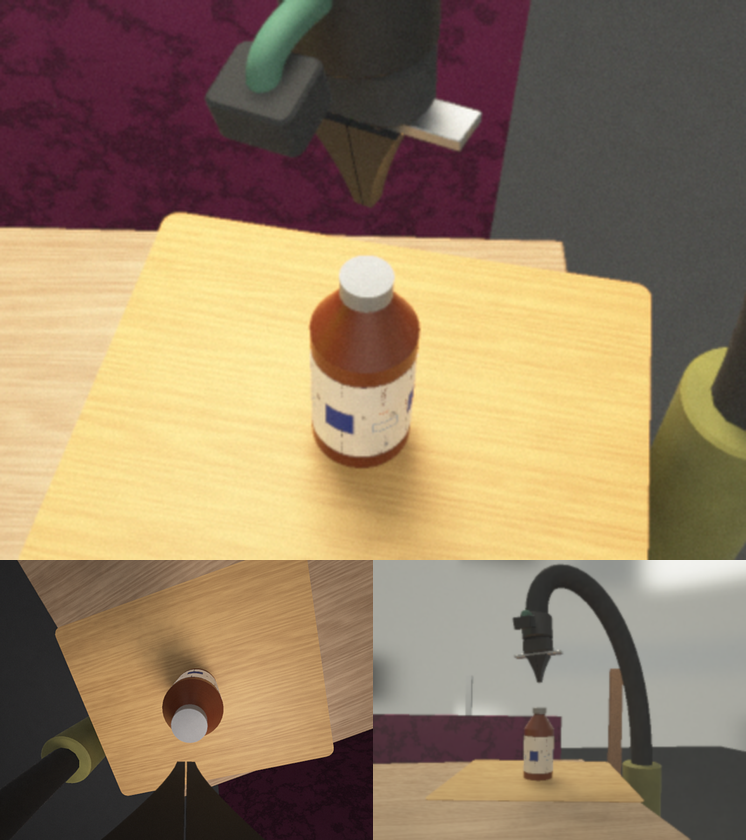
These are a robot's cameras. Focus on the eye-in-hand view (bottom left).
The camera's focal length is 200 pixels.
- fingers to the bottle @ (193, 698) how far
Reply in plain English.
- From the fingertips, the distance to the bottle @ (193, 698) comes to 8.1 centimeters.
